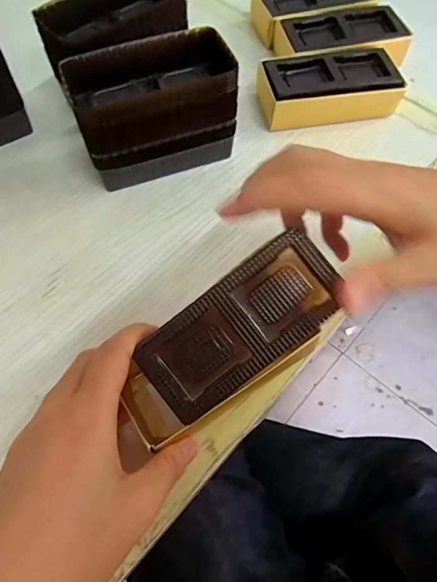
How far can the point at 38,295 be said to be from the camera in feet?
0.948

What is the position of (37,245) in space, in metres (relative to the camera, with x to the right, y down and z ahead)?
(-0.132, -0.033, 0.305)

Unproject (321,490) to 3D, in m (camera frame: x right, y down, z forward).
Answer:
(0.099, 0.192, 0.398)

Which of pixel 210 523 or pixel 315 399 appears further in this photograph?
pixel 315 399

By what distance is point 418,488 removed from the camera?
0.384 m

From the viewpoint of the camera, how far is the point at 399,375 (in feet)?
3.338

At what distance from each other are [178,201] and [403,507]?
1.080 ft

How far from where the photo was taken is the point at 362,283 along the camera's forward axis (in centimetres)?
17.3

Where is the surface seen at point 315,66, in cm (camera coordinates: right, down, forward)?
(8.4, -19.4, 35.8)

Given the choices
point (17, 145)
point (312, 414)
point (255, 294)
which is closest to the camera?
point (255, 294)

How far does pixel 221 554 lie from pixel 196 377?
16.5 centimetres

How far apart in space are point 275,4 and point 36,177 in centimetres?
28.9

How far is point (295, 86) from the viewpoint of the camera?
35.0cm

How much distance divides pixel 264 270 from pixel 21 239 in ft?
0.632

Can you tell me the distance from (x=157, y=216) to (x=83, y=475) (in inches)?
8.07

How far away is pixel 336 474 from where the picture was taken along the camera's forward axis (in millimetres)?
409

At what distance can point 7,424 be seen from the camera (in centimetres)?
24.4

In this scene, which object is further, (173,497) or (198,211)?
(198,211)

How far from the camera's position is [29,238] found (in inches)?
12.09

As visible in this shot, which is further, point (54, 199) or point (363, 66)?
point (363, 66)

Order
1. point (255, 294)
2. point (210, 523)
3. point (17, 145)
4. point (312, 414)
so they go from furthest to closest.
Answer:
point (312, 414), point (17, 145), point (210, 523), point (255, 294)

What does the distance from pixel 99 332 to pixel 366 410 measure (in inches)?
33.53

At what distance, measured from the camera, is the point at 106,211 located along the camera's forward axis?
0.323 m
